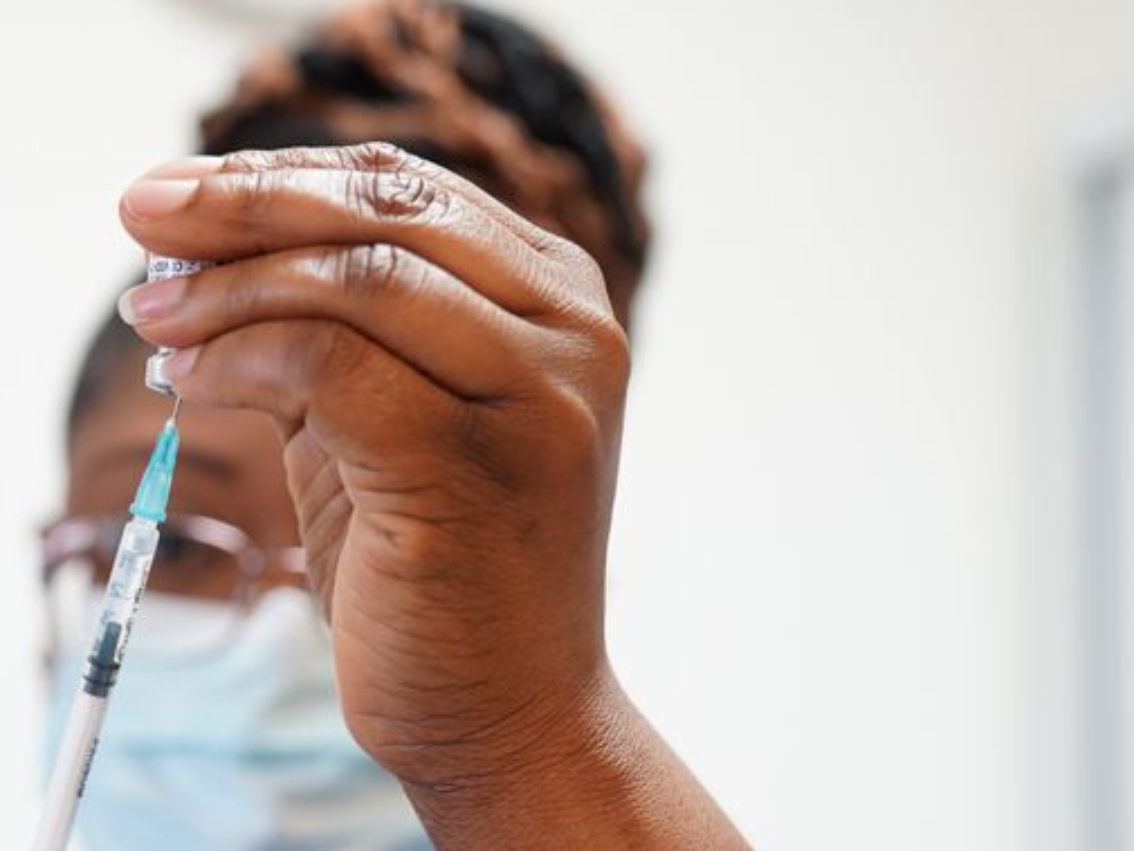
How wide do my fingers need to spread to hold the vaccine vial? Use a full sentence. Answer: A grasp on the vaccine vial requires a jaw opening of about 1.4 cm.
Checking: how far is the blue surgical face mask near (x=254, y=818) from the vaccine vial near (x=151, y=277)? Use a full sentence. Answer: The segment joining the blue surgical face mask near (x=254, y=818) and the vaccine vial near (x=151, y=277) has a length of 24.7 cm.
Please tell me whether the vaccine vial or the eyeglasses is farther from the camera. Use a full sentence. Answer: In terms of distance to the camera, between the vaccine vial and the eyeglasses the larger belongs to the eyeglasses.
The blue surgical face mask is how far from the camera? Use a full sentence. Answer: The camera is separated from the blue surgical face mask by 69.7 cm.
